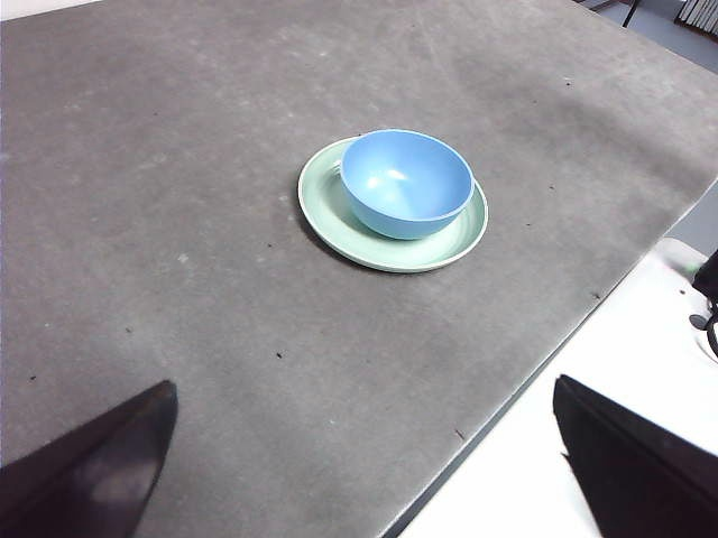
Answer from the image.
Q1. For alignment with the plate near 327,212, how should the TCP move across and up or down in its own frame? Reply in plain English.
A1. The alignment correction needed for the plate near 327,212 in the gripper frame is 4.3 cm left and 5.7 cm down.

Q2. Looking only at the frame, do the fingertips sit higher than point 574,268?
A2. No.

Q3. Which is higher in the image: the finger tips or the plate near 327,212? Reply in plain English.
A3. In the image, the plate near 327,212 appears higher than the finger tips.

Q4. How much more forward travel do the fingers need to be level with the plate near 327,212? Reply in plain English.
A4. Counting only the direction the gripper points, the plate near 327,212 is ahead of the jaw tips by 40.5 cm.

